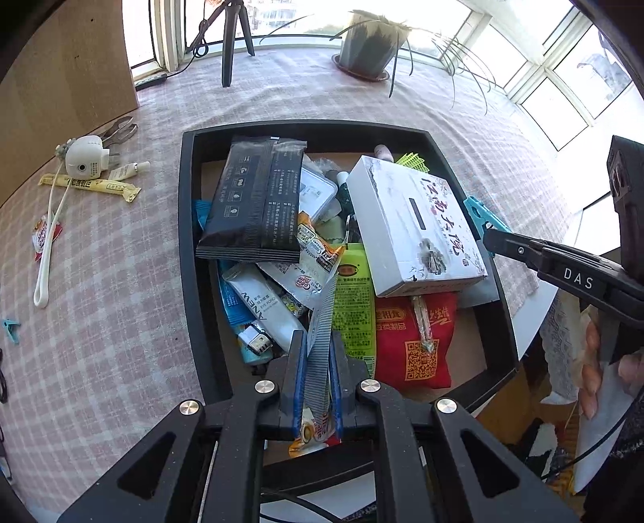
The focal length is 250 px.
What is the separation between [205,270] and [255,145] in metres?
0.130

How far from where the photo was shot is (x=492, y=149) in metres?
0.439

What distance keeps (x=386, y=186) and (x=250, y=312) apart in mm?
151

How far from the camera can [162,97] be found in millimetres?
272

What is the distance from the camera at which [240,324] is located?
18.2cm

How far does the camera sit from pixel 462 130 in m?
0.420

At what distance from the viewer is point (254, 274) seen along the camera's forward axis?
19.4cm

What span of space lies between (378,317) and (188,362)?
0.566 ft

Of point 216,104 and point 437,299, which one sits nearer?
point 437,299

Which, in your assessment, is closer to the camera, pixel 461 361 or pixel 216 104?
pixel 461 361

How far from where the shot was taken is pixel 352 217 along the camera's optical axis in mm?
220

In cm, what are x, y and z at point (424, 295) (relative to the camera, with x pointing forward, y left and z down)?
(21.0, -9.7, 2.0)

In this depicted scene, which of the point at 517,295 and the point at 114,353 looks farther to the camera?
the point at 517,295

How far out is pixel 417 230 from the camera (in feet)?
0.600

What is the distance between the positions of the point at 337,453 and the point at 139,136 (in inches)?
17.72

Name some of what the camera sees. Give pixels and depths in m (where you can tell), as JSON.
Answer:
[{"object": "red snack bag", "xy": [415, 344], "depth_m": 0.190}, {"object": "grey sachet", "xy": [322, 338], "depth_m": 0.109}, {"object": "black wipes pack", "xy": [254, 201], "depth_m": 0.186}, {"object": "checked tablecloth", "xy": [101, 282]}, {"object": "black tray", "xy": [187, 241], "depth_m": 0.173}, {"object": "yellow stick sachet", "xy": [93, 186]}]

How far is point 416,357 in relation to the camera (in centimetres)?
18.7

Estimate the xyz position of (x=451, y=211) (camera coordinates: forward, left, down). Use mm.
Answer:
(216, -133, -61)
